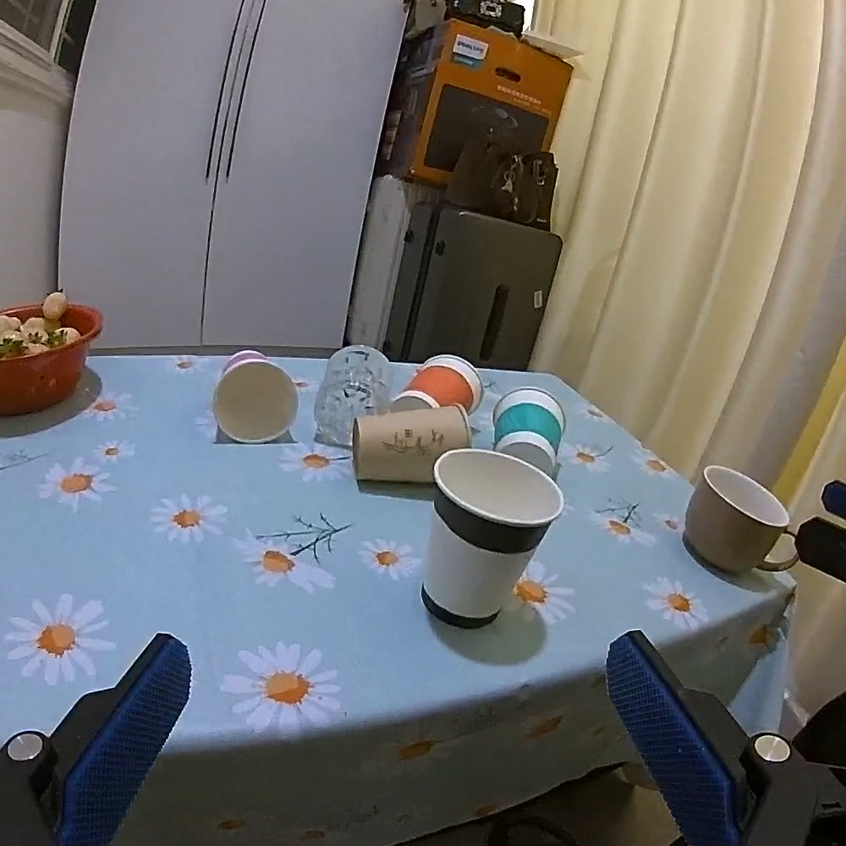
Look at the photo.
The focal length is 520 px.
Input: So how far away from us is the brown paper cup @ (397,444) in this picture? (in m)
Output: 0.406 m or so.
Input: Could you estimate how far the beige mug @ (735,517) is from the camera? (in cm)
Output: About 38.7 cm from the camera.
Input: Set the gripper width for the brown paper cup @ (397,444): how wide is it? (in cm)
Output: 5.8 cm, roughly.
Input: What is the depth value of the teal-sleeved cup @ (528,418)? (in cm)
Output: 46.4 cm from the camera.
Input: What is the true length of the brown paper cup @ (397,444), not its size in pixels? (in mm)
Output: Best guess, 91 mm.
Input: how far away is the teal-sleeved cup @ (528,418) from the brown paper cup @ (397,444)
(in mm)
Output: It comes to 135 mm.
